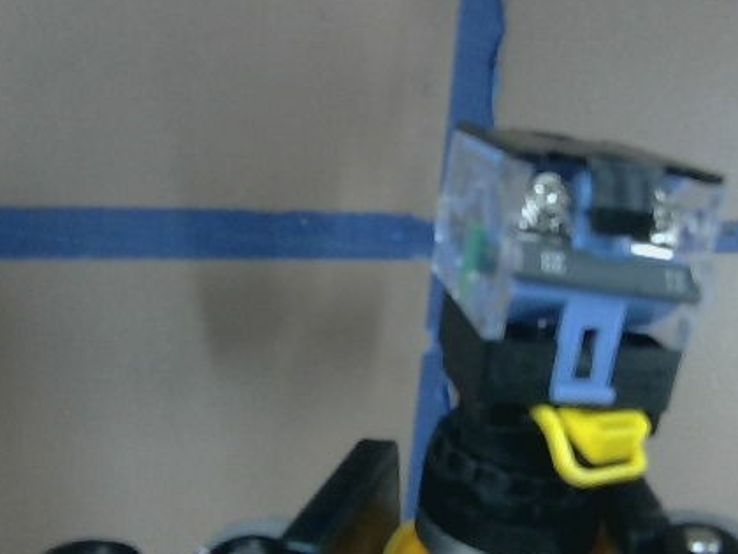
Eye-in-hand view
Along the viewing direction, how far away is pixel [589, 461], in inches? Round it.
about 4 in
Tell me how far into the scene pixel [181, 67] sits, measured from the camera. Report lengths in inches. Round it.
about 6 in
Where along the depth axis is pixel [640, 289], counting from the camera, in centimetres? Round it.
about 10 cm
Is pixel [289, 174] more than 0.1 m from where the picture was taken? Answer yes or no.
yes
